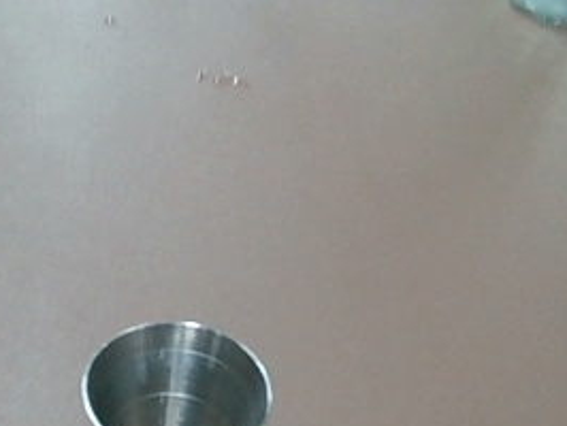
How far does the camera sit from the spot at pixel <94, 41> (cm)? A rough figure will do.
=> ~60cm
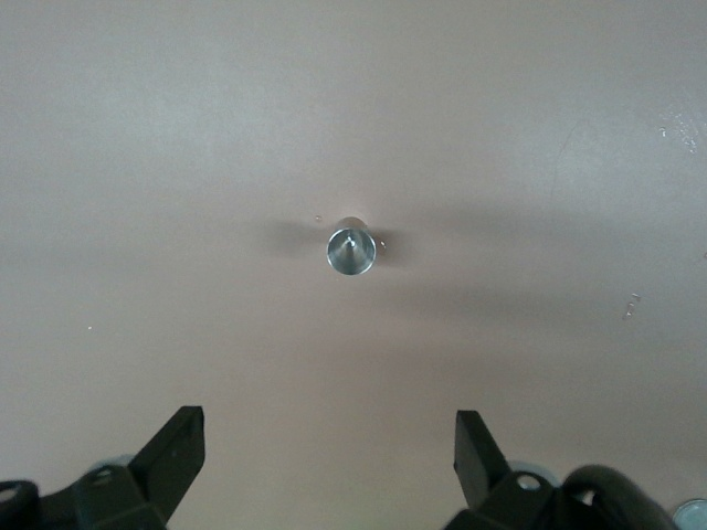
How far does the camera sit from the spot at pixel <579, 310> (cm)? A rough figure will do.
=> ~56cm
